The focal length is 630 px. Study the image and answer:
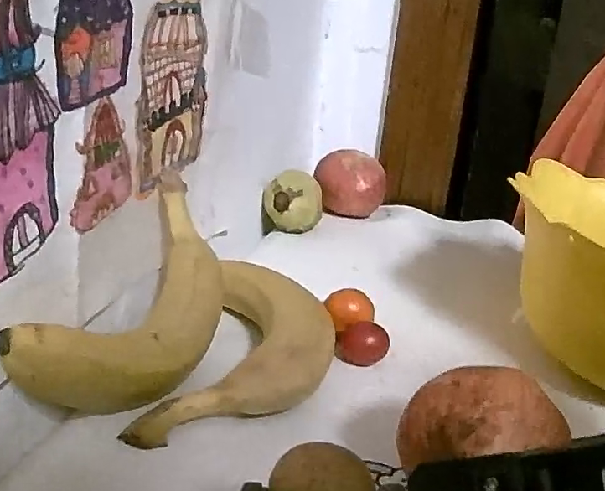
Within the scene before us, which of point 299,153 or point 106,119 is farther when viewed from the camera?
point 299,153

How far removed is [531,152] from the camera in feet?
2.770

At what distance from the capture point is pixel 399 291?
43.4 centimetres

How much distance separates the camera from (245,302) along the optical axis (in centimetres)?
35.5

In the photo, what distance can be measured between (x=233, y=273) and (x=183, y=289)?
0.203 feet

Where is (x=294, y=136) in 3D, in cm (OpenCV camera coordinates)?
(-0.7, -9.9, 55.8)

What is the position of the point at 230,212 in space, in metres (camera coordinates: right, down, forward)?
(-0.051, -0.024, 0.441)

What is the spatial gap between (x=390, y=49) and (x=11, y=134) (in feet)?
1.500

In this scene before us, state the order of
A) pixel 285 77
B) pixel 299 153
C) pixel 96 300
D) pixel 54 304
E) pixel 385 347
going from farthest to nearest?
pixel 299 153 → pixel 285 77 → pixel 385 347 → pixel 96 300 → pixel 54 304

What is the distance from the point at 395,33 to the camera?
1.908 feet

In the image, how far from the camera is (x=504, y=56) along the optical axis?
776mm

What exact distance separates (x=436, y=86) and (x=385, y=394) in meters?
0.374

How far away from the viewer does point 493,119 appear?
2.651ft

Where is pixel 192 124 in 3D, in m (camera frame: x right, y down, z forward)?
(-0.063, -0.071, 0.352)

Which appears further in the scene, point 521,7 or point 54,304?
point 521,7

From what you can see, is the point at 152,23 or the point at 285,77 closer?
the point at 152,23

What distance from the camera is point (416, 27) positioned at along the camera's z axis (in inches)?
22.60

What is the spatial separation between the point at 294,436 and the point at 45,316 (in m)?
0.122

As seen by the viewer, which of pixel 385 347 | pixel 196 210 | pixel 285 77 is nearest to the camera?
pixel 385 347

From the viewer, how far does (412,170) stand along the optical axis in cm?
62.0

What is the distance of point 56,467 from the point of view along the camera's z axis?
228 millimetres

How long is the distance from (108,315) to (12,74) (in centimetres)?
13.2

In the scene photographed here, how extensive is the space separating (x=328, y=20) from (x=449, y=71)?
0.420 feet
